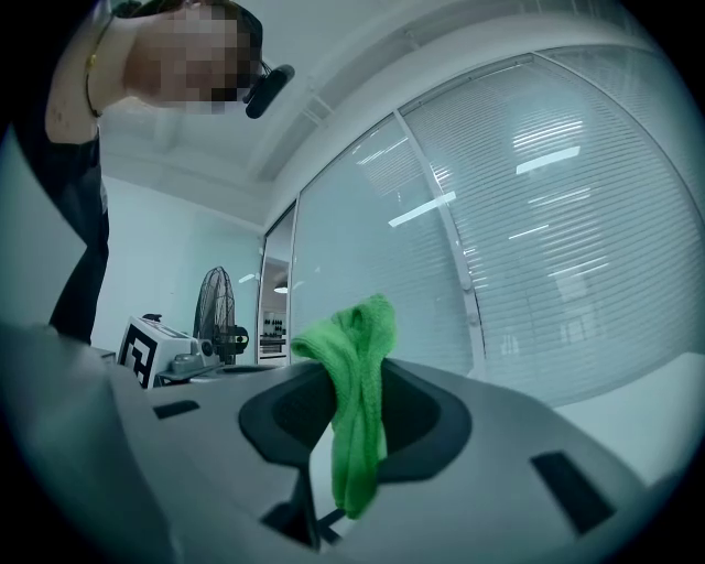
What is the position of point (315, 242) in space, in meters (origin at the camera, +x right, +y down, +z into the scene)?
(-0.287, -0.228, 1.022)

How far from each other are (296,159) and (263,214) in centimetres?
84.9

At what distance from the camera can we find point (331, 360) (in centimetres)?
9.0

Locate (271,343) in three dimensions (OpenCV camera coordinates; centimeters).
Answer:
(-122.1, 88.6, 202.8)

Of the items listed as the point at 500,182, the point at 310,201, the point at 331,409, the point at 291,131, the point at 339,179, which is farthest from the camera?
the point at 291,131

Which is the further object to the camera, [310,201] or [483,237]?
[310,201]

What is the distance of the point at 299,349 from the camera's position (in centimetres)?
9.7

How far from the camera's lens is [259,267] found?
1.792 m

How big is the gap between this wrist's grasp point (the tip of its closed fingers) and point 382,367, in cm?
2.4

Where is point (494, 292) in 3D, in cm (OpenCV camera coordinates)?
(36.9, 3.9, 38.6)

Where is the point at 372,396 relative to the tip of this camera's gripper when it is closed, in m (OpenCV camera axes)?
(0.014, 0.017, -0.019)

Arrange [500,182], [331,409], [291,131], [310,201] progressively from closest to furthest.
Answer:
[331,409] < [500,182] < [310,201] < [291,131]

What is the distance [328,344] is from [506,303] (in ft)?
1.595

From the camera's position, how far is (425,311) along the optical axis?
0.530 metres

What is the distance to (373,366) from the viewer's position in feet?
0.310

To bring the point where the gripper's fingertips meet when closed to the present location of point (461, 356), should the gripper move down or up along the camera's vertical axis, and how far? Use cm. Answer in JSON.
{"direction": "down", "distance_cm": 17.6}

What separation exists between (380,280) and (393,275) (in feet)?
0.203

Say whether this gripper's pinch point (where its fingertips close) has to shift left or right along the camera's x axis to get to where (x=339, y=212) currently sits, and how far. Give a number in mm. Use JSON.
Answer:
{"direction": "left", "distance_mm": 114}

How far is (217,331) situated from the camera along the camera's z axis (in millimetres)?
638

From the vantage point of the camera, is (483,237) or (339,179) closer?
(483,237)

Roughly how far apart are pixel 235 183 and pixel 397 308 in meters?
2.574

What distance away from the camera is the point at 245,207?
5.919 ft

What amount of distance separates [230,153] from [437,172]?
8.743 feet

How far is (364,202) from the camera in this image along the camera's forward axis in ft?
2.642

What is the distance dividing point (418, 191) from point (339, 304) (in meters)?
0.618

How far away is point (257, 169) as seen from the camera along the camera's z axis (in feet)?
6.260

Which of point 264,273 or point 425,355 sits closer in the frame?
point 425,355
